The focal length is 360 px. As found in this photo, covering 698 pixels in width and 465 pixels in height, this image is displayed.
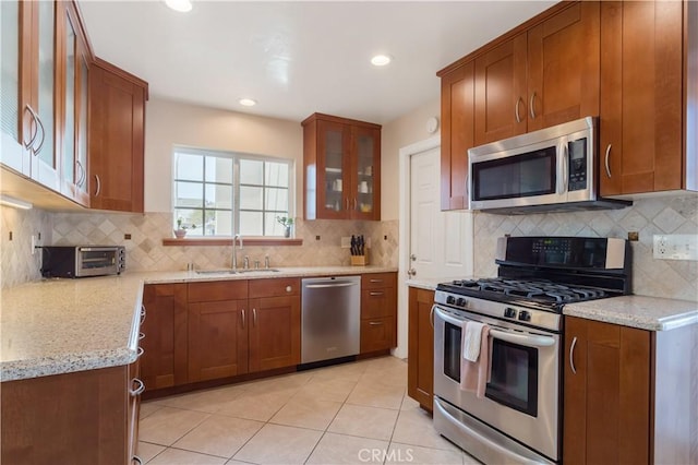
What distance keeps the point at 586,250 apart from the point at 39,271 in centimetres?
350

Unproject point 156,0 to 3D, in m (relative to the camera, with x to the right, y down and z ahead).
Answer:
(-1.02, -1.23, 1.91)

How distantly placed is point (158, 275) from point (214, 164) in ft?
4.25

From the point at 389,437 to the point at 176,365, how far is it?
1.70m

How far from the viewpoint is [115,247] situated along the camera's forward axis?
285 cm

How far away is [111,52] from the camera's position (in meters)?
2.46

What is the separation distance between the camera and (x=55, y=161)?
1.57 m

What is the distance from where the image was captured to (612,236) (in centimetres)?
197

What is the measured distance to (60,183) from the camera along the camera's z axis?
1646 millimetres

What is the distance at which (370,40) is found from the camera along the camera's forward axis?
2285 millimetres

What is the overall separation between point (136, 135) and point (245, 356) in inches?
78.6

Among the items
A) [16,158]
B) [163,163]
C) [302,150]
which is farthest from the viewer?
[302,150]

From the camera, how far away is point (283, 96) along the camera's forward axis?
321cm

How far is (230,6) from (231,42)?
0.37 meters

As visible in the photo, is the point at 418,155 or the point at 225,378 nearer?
the point at 225,378

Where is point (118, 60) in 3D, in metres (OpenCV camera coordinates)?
(-1.64, -1.22, 2.57)

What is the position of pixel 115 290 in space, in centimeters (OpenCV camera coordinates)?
(-129, 32, 200)

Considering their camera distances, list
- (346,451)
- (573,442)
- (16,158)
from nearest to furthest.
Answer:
1. (16,158)
2. (573,442)
3. (346,451)

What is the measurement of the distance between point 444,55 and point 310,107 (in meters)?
1.47

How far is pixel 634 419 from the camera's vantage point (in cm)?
139

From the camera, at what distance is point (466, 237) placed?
9.62 feet

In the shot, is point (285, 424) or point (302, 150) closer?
point (285, 424)

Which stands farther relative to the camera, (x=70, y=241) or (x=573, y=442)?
(x=70, y=241)
